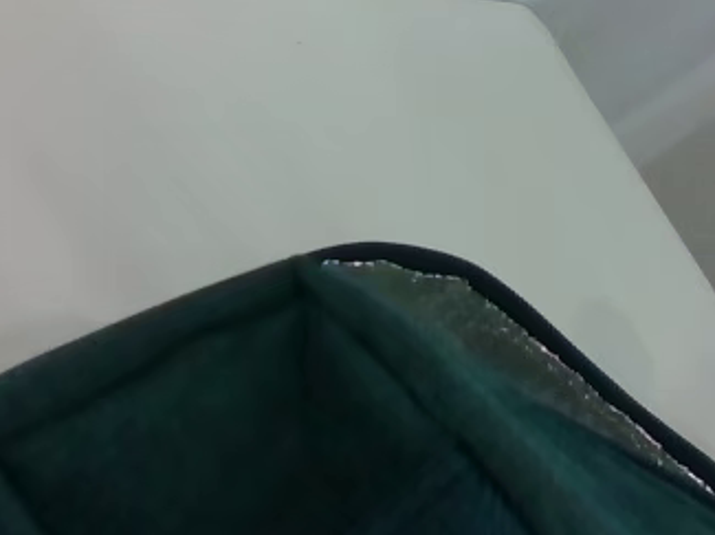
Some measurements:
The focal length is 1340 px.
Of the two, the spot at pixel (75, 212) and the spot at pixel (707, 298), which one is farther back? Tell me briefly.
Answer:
Looks like the spot at pixel (707, 298).
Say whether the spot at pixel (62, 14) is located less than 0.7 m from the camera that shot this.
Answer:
Yes
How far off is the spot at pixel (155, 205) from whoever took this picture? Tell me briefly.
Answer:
Around 0.501 m.
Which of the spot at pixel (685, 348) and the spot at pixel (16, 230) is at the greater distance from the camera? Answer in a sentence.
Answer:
I think the spot at pixel (685, 348).
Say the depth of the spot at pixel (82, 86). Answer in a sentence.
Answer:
The spot at pixel (82, 86) sits about 0.506 m away.
